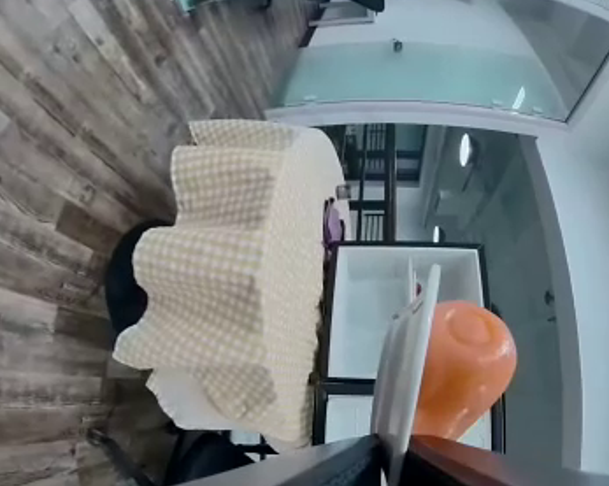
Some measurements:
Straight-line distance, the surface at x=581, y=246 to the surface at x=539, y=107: 112.0cm.
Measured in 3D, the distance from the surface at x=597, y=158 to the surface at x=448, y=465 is 280.9cm.
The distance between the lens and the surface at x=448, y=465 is 5.5cm.
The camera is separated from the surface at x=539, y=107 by 145.4cm.
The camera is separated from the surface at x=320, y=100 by 193.1cm.
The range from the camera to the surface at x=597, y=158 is 138.0cm.
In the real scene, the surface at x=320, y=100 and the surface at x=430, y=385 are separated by 214.7cm, point to point.
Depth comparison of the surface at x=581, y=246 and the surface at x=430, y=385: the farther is the surface at x=581, y=246.
